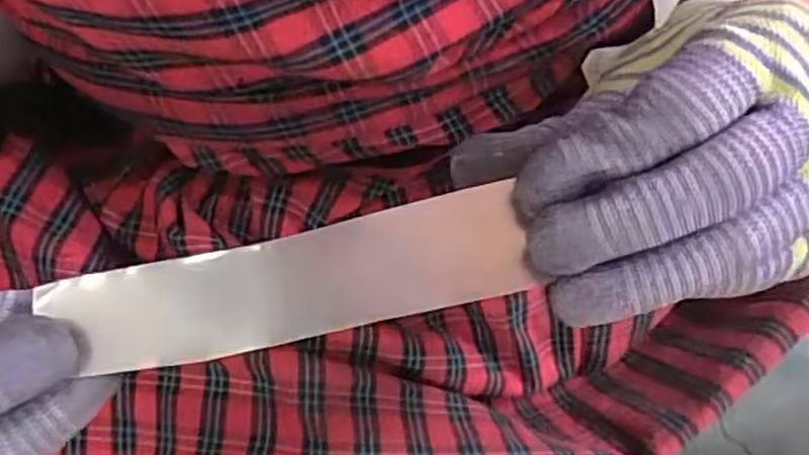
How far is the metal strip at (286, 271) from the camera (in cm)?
20.5
